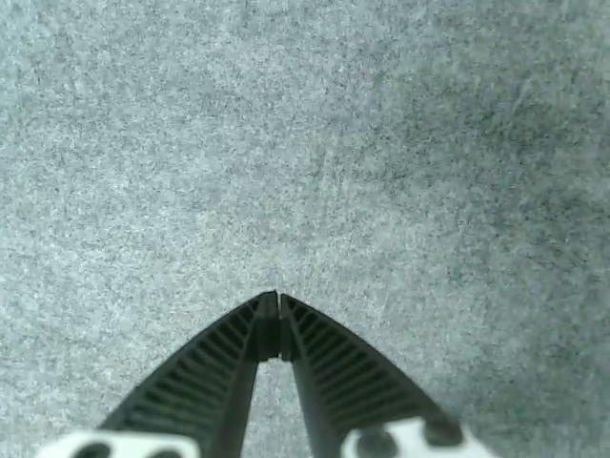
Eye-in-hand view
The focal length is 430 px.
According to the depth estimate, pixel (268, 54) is 0.225 m from the camera.
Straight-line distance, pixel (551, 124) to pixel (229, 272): 0.189 m.
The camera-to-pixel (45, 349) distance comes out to 0.263 m.
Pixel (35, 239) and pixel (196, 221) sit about 0.096 m from each other.
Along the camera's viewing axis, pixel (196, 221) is 0.243 m out.
